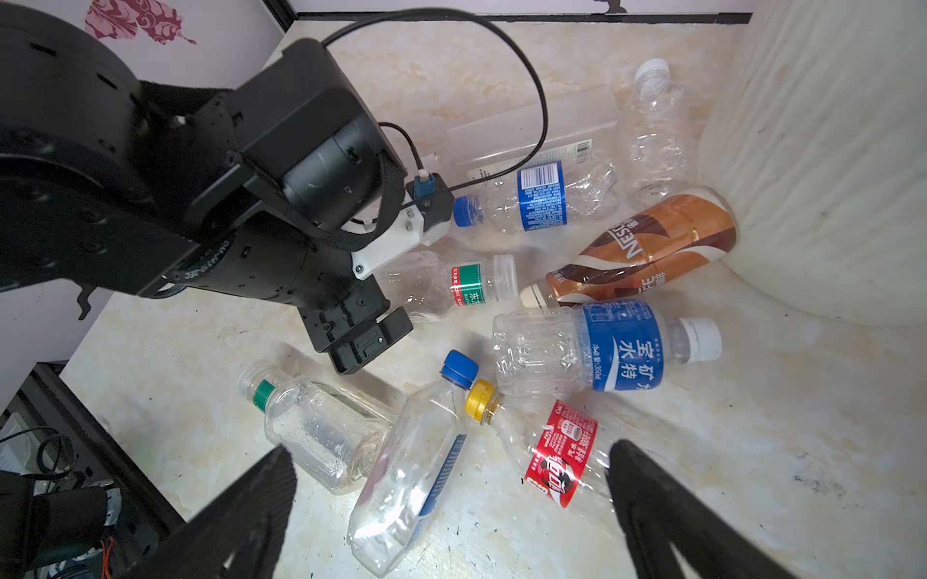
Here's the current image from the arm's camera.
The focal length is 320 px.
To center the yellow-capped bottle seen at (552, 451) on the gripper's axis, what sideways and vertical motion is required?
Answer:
2.8in to the right, 4.4in down
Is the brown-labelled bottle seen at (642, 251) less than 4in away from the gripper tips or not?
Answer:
no
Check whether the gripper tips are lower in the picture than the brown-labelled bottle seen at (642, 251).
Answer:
yes
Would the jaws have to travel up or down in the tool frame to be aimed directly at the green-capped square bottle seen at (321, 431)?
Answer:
down
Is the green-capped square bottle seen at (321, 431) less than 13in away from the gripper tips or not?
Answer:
yes
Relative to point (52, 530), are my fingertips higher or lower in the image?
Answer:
higher
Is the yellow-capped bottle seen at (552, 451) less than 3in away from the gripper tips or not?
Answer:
no
